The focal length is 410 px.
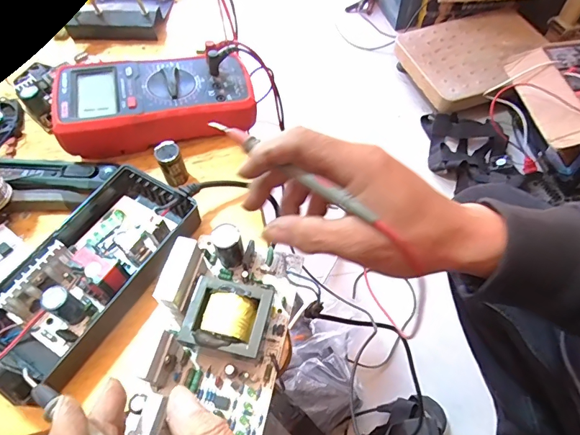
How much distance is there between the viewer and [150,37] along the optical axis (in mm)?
486

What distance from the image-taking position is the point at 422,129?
1.127 m

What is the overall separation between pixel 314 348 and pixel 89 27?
2.072ft

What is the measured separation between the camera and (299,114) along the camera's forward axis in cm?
145.9

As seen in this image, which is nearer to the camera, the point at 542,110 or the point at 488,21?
the point at 542,110

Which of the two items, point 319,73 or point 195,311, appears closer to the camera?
point 195,311

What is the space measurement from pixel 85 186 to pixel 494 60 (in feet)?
3.674

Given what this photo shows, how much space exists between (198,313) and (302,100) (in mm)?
1270

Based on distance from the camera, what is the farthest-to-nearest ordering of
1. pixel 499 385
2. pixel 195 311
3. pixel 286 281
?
pixel 499 385, pixel 286 281, pixel 195 311

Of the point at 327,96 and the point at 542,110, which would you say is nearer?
the point at 542,110

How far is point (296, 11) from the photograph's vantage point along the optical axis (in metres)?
1.517

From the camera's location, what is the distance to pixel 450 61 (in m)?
1.130

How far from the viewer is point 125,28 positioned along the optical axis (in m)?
0.487

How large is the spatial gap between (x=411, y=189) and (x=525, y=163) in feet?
3.095

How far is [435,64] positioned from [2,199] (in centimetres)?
110.4

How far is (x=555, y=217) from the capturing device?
0.878ft

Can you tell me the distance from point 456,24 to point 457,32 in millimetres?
32

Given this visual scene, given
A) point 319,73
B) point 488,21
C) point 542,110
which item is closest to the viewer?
point 542,110

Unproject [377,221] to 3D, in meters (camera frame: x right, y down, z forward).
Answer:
(0.052, 0.002, 0.240)

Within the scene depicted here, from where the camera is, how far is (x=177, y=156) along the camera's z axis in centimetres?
35.7

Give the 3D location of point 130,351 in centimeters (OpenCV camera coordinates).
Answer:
(-11.3, 9.5, 28.8)

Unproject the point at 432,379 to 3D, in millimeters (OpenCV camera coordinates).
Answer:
(272, 310, 777)

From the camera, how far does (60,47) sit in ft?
1.611
